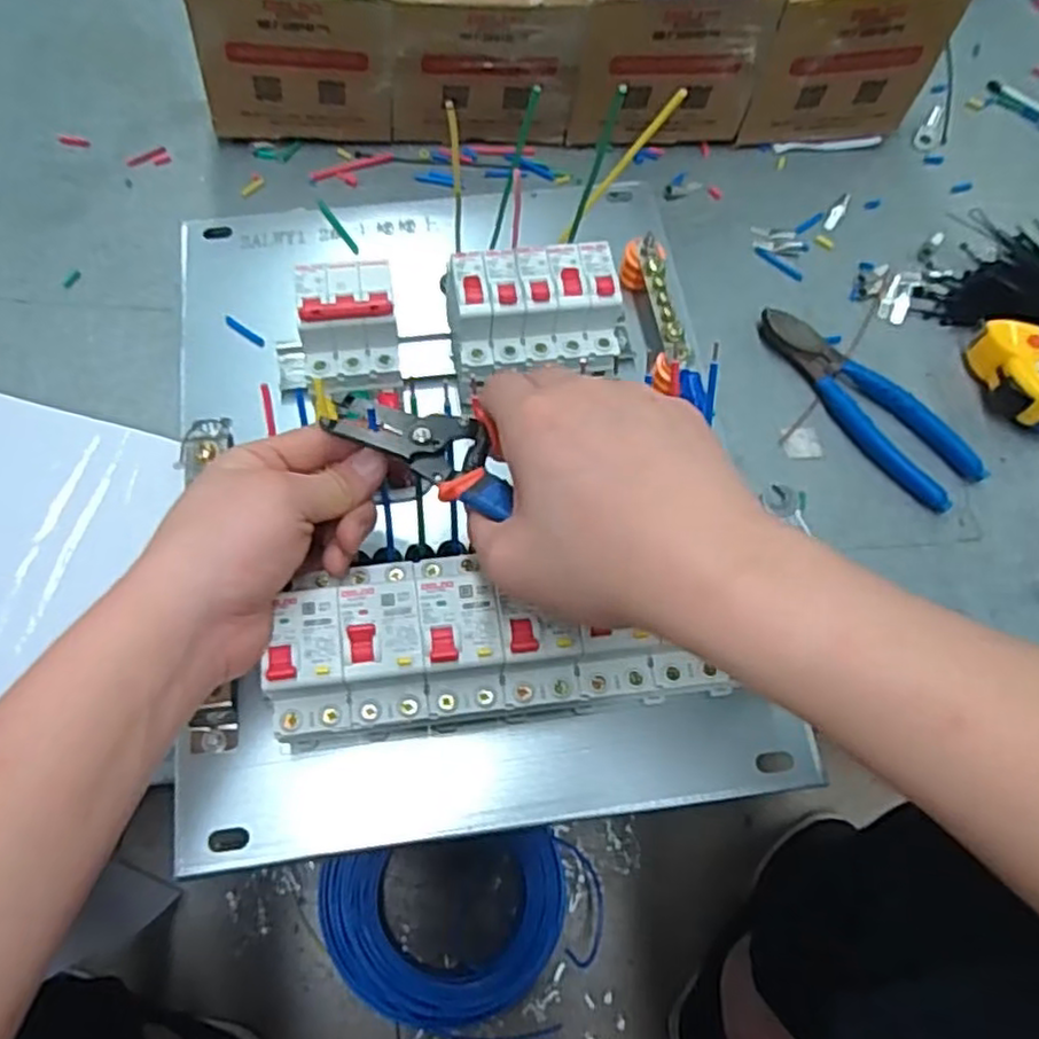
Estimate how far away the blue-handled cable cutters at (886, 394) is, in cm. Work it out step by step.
Opposite edges: (757, 322), (949, 501)
Actual span: about 16.8 cm
Span in pixels = sqrt((949 - 757)^2 + (501 - 322)^2) = 262 px
Focal length: about 770 px
Distance from the camera = focal length * actual span / span in pixels = 770 * 16.8 / 262 = 49.4 cm
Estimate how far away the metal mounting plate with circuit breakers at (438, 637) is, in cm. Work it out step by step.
Opposite edges: (442, 200), (442, 840)
Actual span: about 35.6 cm
Span in pixels = 840 - 200 = 640 px
Distance from the camera = focal length * actual span / span in pixels = 770 * 35.6 / 640 = 42.8 cm
